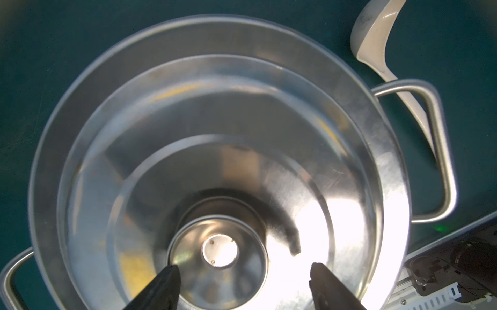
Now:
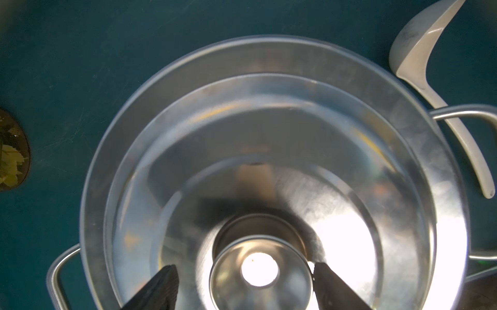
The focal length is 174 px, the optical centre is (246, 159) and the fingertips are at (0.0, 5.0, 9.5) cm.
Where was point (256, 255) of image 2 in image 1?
[217, 236]
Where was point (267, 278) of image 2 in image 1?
[226, 258]
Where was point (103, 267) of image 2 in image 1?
[61, 266]
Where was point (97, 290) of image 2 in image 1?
[57, 291]
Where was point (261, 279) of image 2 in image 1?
[221, 260]
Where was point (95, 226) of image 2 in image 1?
[47, 225]
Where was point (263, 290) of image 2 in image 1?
[223, 270]
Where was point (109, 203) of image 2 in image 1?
[60, 199]
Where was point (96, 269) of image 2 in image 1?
[53, 269]
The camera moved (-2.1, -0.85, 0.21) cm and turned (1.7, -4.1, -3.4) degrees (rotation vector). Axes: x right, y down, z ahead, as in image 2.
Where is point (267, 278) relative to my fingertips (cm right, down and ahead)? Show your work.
In image 1: (226, 258)
Lens distortion: small
With the camera's turn undone = (226, 258) rotated by (-1.7, 4.1, 3.4) degrees = (232, 263)
Shift in x = 232 - 267 = -35 px
Pixels from centre = 232 - 246 = -14 px
Depth = (focal length * move right - pixels from centre * move ahead) / shift = (174 * (-2.1) - (-14) * 0.21) / (-35) = (-365.4 - (-2.94)) / (-35) = -362.46 / (-35) = 10.4 cm
Right of the camera ~ 1.2 cm
Down from the camera ~ 6.7 cm
Offset = (right, down, depth) - fingertips = (1.2, 6.7, 10.4) - (0.0, 5.0, 9.5) = (1.2, 1.7, 0.9) cm
If I closed now, would that point be between the fingertips? maybe
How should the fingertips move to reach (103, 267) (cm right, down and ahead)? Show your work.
In image 1: (61, 266)
Lens distortion: small
With the camera's turn undone = (61, 266) rotated by (-1.7, 4.1, 3.4) degrees = (77, 255)
Shift in x = 77 - 103 = -26 px
Pixels from centre = 77 - 246 = -169 px
Depth = (focal length * move right - pixels from centre * move ahead) / shift = (174 * (-2.1) - (-169) * 0.21) / (-26) = (-365.4 - (-35.49)) / (-26) = -329.91 / (-26) = 12.7 cm
Right of the camera ~ -10.5 cm
Down from the camera ~ 7.4 cm
Offset = (right, down, depth) - fingertips = (-10.5, 7.4, 12.7) - (0.0, 5.0, 9.5) = (-10.5, 2.4, 3.2) cm
If I closed now, would that point be between the fingertips? no
